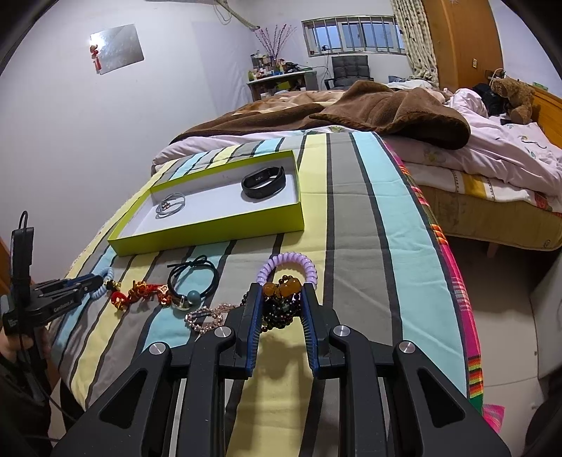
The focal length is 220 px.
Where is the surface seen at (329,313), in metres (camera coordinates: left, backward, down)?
(-0.021, -0.087, 0.033)

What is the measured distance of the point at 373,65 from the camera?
1.723 meters

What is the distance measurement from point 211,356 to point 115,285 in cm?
23.5

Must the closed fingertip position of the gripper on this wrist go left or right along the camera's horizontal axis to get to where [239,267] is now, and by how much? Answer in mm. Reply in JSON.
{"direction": "left", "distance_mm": 39}

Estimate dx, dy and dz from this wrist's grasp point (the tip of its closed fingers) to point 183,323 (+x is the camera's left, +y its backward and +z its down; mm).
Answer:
(84, -35, 39)

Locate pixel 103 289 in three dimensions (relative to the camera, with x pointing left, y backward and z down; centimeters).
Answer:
(23.9, -21.4, 7.3)

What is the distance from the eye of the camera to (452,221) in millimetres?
459

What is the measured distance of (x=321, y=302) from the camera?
6.21 inches

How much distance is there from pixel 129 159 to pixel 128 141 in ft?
0.414

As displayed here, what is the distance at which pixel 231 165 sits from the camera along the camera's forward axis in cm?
32.8

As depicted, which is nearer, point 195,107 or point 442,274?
point 442,274

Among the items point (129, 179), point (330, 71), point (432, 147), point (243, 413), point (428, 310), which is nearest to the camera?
point (243, 413)

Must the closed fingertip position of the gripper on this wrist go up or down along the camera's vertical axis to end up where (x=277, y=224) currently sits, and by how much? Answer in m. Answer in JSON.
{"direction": "up", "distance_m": 0.048}

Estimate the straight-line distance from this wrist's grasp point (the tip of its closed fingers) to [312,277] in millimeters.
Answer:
47

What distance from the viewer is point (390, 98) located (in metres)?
0.510

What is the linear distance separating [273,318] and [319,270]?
0.078 meters

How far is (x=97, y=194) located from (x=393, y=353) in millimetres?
1498

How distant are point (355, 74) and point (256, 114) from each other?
186.3 cm

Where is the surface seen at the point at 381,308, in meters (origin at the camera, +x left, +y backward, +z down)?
(-0.074, -0.139, 0.052)

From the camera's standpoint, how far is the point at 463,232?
0.454 metres

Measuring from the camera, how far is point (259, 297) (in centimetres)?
10.1

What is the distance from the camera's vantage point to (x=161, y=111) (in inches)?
49.12

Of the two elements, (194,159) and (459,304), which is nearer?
(459,304)

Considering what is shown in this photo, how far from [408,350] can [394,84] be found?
2.659 metres

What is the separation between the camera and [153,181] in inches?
18.45

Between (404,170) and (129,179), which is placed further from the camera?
(129,179)

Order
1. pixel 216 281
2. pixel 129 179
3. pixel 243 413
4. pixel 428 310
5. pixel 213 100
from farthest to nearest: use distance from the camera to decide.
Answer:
pixel 213 100 → pixel 129 179 → pixel 216 281 → pixel 428 310 → pixel 243 413
